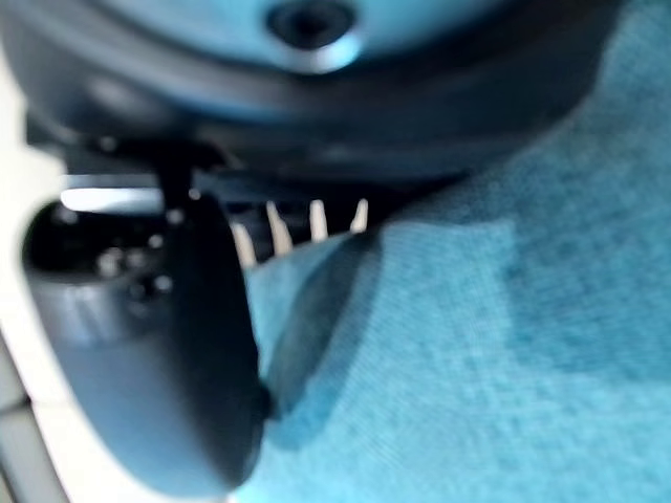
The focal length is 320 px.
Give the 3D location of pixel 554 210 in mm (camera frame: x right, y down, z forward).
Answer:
(44, -10, 63)

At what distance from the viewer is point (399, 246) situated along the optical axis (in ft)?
0.249

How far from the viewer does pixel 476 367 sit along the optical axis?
0.207ft

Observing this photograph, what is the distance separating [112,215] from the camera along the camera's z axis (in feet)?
0.176

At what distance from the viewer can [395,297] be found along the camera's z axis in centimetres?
7.4

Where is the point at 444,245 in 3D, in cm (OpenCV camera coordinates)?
(2.5, -0.4, 7.1)

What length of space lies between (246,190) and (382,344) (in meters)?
0.048

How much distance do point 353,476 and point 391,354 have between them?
32 mm

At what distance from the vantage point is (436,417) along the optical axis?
2.54 inches

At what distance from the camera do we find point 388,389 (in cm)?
7.2

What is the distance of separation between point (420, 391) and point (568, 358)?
28 mm

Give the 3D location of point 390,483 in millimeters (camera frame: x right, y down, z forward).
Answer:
(12, 49, 70)

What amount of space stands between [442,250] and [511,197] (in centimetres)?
1.8

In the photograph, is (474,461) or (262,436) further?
(262,436)

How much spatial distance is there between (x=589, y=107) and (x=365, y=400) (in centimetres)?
7.7

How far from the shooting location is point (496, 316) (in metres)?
0.064

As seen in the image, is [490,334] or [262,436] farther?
[262,436]

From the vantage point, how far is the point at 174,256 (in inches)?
2.07

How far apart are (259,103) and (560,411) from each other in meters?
0.069

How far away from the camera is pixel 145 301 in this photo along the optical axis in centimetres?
5.0
